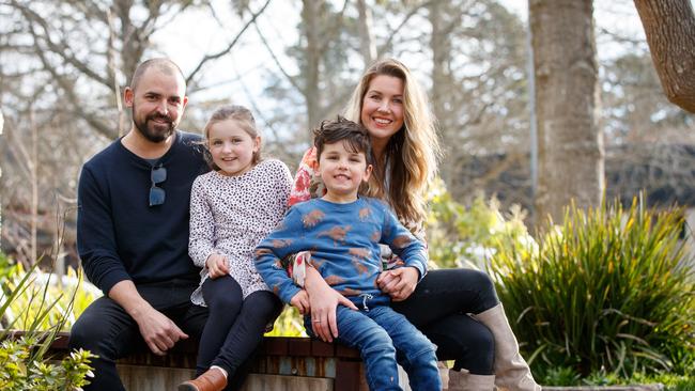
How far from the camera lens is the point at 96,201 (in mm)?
3910

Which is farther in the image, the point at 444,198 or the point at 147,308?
the point at 444,198

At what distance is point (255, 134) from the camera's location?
3.91 m

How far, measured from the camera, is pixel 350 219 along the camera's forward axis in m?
3.62

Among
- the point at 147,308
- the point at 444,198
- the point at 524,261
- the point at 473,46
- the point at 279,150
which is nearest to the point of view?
the point at 147,308

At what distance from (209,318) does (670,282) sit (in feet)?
11.8

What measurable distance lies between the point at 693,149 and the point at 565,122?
14.7 metres

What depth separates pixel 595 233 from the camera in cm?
590

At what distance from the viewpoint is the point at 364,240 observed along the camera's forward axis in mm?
3598

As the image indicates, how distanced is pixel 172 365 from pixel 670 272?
143 inches

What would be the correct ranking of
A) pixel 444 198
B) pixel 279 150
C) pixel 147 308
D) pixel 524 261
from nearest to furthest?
pixel 147 308 < pixel 524 261 < pixel 444 198 < pixel 279 150

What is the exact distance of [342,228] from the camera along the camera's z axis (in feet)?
11.7

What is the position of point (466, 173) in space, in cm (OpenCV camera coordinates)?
(294, -54, 2212)

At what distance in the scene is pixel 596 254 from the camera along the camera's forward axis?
19.1ft

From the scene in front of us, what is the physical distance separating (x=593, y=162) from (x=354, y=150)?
551cm

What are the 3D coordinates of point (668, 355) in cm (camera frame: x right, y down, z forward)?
(212, 106, 593)

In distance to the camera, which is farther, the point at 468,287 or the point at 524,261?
the point at 524,261

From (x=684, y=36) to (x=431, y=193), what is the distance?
130 inches

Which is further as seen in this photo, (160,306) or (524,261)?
(524,261)

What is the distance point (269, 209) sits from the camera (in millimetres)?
3891

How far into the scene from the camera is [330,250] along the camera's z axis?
3.56 m

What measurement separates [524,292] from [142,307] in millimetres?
3138

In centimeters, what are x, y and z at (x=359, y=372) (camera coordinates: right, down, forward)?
(5, 67, 339)
